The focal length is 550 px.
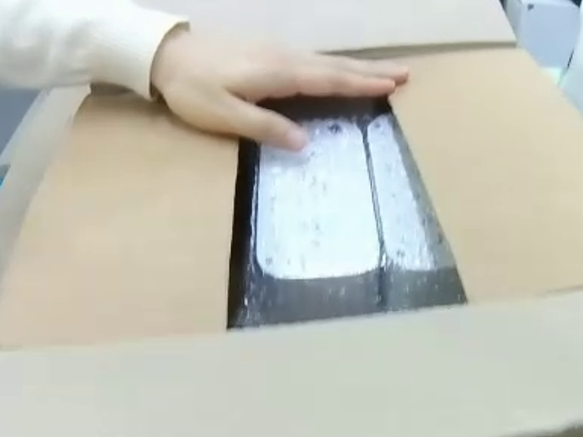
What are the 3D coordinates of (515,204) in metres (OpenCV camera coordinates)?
(0.114, -0.009, 0.265)

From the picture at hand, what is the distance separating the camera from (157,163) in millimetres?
325

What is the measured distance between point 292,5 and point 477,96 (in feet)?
0.560

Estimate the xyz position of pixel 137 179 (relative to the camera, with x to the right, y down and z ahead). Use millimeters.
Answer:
(-90, -24, 313)

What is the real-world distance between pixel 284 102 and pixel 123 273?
201mm

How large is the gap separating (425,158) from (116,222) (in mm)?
174

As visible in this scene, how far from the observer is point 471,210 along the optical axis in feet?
0.870

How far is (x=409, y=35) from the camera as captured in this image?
40.8 cm

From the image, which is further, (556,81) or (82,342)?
(556,81)

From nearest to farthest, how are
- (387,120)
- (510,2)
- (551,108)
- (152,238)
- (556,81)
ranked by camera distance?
(152,238) → (551,108) → (387,120) → (556,81) → (510,2)

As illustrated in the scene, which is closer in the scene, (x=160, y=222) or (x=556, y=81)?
(x=160, y=222)

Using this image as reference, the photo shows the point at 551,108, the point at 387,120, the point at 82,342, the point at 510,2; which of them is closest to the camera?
the point at 82,342

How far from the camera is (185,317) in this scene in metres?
0.232

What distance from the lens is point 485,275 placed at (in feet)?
0.766

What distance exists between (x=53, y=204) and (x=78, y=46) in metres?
0.121

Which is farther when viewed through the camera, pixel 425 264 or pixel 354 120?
pixel 354 120

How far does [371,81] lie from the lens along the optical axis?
362 mm

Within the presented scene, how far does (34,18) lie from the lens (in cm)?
34.4

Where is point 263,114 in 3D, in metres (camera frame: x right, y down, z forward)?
(-0.018, -0.065, 0.341)

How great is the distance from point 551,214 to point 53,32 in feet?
1.102

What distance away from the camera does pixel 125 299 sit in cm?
24.2

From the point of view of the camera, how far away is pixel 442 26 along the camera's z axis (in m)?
0.410

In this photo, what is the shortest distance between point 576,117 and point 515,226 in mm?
124
